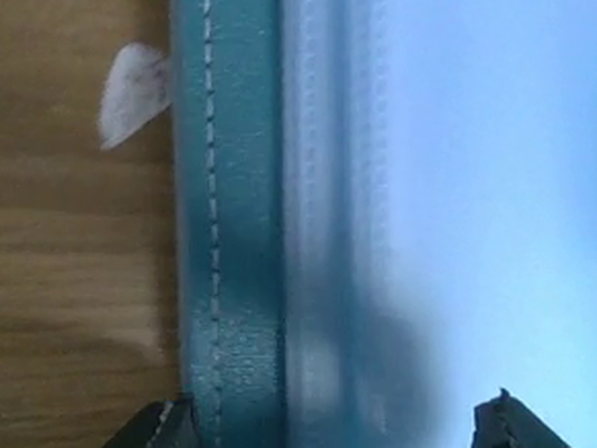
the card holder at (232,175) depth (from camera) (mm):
95
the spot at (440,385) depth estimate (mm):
106
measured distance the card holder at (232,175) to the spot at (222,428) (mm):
31
